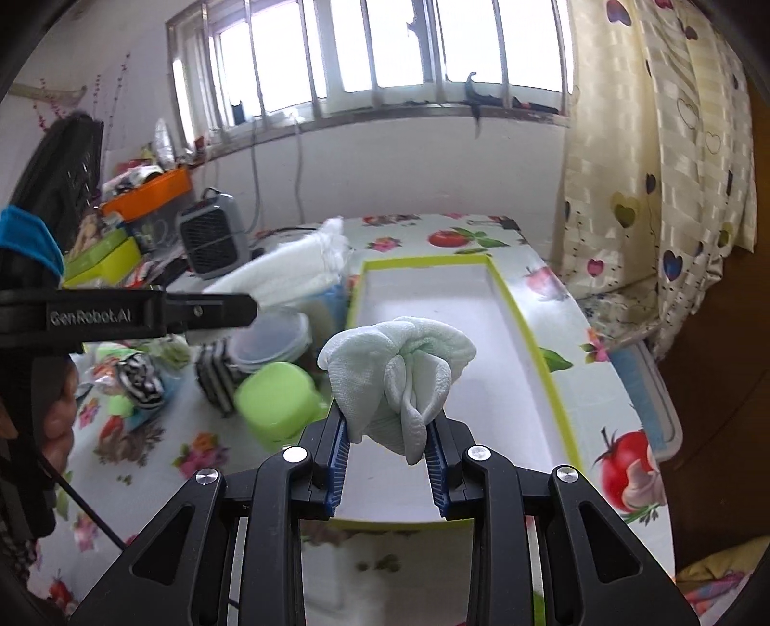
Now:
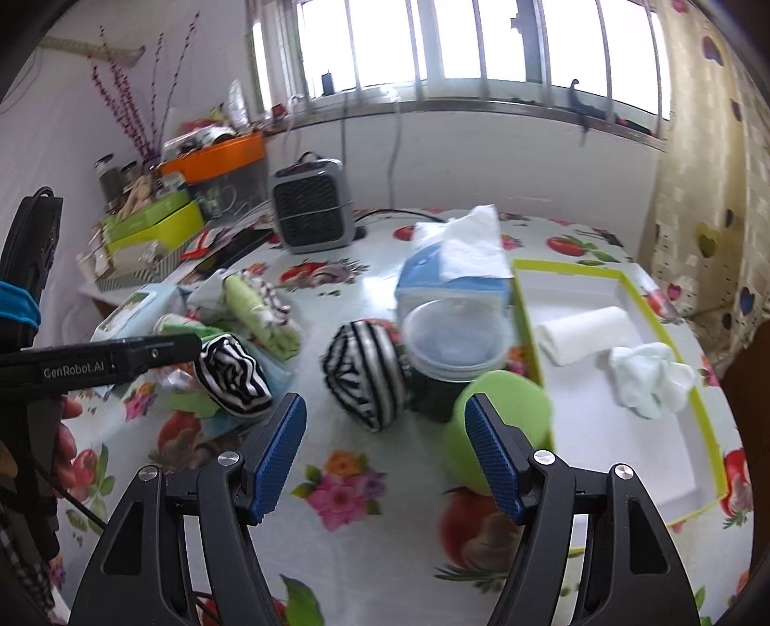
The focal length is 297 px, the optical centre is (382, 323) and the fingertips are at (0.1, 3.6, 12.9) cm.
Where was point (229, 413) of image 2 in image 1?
[139, 409]
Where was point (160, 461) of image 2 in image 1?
[101, 453]
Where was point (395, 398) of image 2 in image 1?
[227, 391]
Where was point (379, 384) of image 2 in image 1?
[214, 381]
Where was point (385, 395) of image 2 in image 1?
[219, 389]
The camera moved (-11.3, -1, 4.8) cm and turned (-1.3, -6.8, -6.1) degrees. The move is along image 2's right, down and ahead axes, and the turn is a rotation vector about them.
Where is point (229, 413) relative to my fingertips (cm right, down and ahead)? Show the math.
Match in image 1: (139, 409)
Lens distortion: too large to triangulate
Estimated depth: about 19.5 cm
Right of the camera: about -11.5 cm
Down from the camera: about 6.8 cm
Offset = (right, down, depth) - fingertips = (-11.5, 6.8, 19.5) - (0.1, 3.6, 12.9) = (-11.6, 3.2, 6.6) cm
Between the fingers? no
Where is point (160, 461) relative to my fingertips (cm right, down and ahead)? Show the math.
Match in image 1: (101, 453)
Lens distortion: too large to triangulate
Estimated depth: about 17.7 cm
Right of the camera: about -18.8 cm
Down from the camera: about 11.7 cm
Offset = (right, down, depth) - fingertips = (-18.8, 11.7, 17.7) - (0.1, 3.6, 12.9) = (-18.9, 8.1, 4.8) cm
Between the fingers? no
